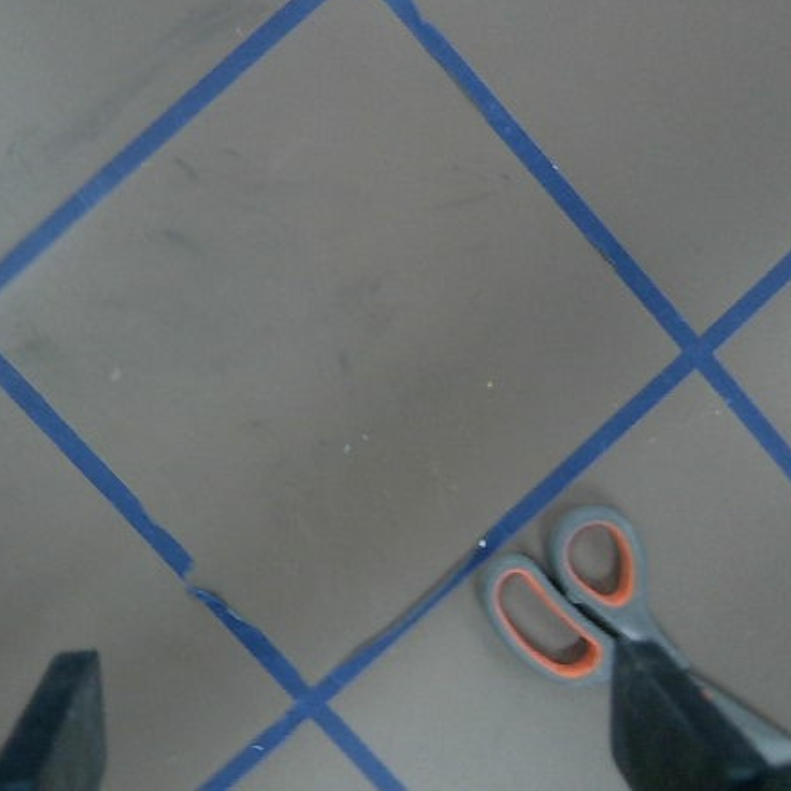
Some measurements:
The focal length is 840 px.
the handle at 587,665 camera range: 385 mm
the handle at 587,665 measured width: 32 mm
